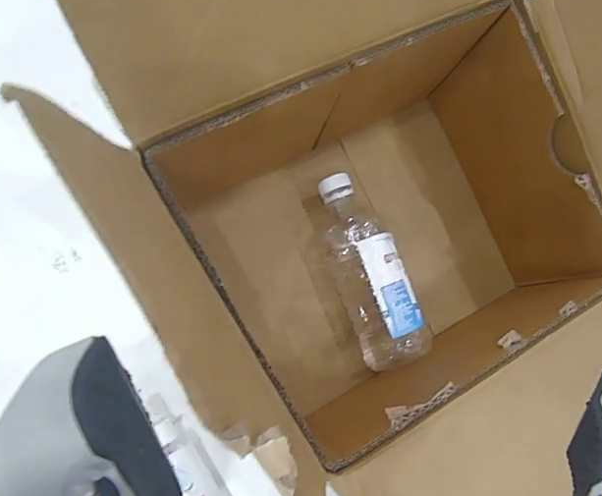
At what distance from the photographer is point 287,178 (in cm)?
47.4

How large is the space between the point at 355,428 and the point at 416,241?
8.94 inches

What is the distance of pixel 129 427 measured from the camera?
0.104 m

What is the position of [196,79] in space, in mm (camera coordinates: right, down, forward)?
(-57, -93, 296)

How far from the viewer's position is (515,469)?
27.9cm

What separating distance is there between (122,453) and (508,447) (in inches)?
10.93

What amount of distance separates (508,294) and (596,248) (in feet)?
0.423

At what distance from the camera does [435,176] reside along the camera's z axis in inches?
19.88

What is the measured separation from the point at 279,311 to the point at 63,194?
0.210m

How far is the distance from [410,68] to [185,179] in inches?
7.78

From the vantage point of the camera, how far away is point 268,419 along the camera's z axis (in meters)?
0.216

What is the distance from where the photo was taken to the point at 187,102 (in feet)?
0.990

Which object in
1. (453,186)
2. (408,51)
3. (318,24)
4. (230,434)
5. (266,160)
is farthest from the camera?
(453,186)

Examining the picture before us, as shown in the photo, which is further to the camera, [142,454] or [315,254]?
[315,254]

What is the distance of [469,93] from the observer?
455 mm

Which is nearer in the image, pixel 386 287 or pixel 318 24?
pixel 318 24

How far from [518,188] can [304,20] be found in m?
0.255

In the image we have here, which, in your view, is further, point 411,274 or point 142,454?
point 411,274

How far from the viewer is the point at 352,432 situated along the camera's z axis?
12.89 inches

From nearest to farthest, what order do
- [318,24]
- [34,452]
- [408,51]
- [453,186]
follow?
[34,452], [318,24], [408,51], [453,186]

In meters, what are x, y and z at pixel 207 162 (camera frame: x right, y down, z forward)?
(-0.066, -0.060, 0.368)

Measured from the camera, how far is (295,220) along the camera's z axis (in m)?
0.470

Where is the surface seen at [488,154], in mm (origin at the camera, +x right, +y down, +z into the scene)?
(182, -92, 465)
